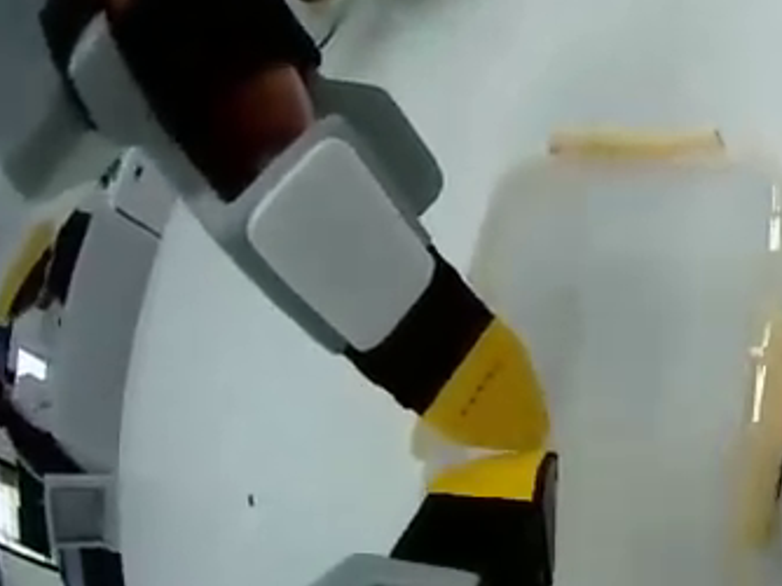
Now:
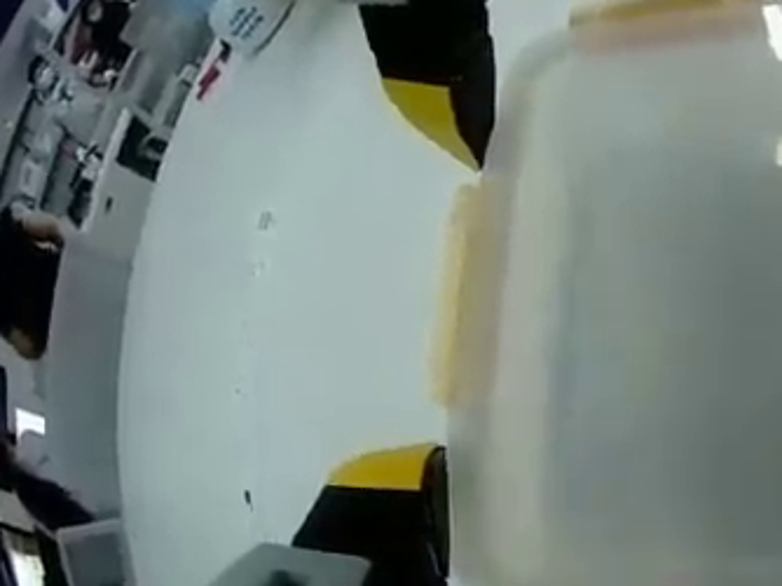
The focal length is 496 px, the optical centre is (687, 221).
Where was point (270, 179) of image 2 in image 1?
hidden
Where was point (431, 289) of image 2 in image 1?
hidden
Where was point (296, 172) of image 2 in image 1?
hidden
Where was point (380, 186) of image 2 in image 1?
hidden
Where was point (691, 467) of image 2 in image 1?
[639, 556]
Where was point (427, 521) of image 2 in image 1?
on the gripper
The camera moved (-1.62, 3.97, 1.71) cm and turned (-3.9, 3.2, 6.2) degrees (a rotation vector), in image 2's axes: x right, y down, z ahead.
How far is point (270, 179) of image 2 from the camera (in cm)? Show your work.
In image 1: hidden, so can't triangulate
Depth ≈ 29.4 cm
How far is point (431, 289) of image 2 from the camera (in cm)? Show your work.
In image 1: hidden, so can't triangulate
Depth ≈ 20.9 cm
